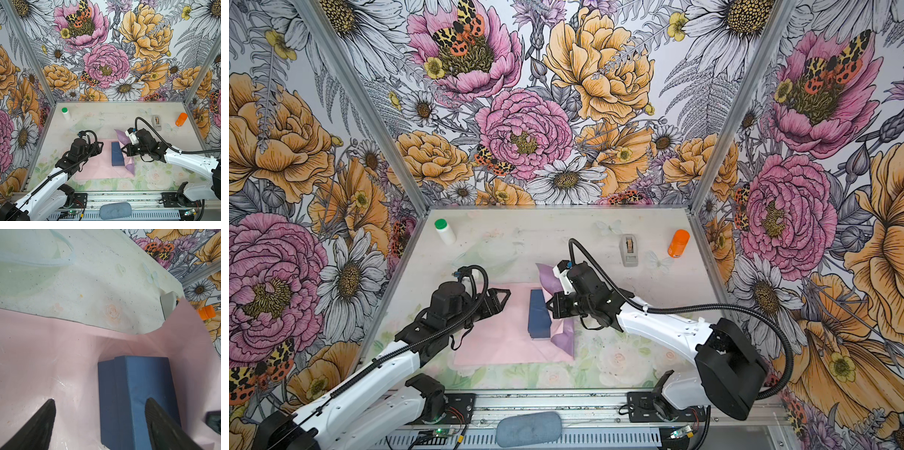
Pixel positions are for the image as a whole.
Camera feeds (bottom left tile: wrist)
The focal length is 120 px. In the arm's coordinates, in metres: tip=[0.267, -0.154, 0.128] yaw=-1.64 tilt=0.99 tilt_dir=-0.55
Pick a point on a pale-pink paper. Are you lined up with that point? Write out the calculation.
Pale-pink paper: at (5, 353)
Where the gripper would land if lowered vertically: (53, 397)
Gap right in the picture ≈ -0.069 m
Gap up in the picture ≈ 0.052 m
Picture right, in the arm's axes = (cos(yaw), sin(yaw)) = (cos(-1.64), sin(-1.64)) = (-0.069, -0.998)
Picture up, in the arm's axes = (-sin(yaw), cos(yaw)) = (0.998, -0.069)
Move = gap right × picture right + gap up × picture up = -0.069 × (-0.069, -0.998) + 0.052 × (0.998, -0.069) = (0.057, 0.065) m
Target = tip + move = (0.267, -0.154) + (0.057, 0.065) = (0.324, -0.089) m
Distance to move = √(0.057² + 0.065²) = 0.086 m
Lined up (within 0.02 m)? 0.086 ≥ 0.02, so no
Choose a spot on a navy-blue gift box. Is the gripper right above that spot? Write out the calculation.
Navy-blue gift box: at (135, 391)
Where the gripper would land if lowered vertically: (53, 397)
Gap right in the picture ≈ 0.094 m
Gap up in the picture ≈ 0.007 m
Picture right, in the arm's axes = (cos(yaw), sin(yaw)) = (cos(-1.64), sin(-1.64)) = (-0.069, -0.998)
Picture up, in the arm's axes = (-sin(yaw), cos(yaw)) = (0.998, -0.069)
Move = gap right × picture right + gap up × picture up = 0.094 × (-0.069, -0.998) + 0.007 × (0.998, -0.069) = (0.000, -0.094) m
Target = tip + move = (0.267, -0.154) + (0.000, -0.094) = (0.267, -0.248) m
Distance to move = √(0.000² + (-0.094)²) = 0.094 m
Lined up (within 0.02 m)? 0.094 ≥ 0.02, so no
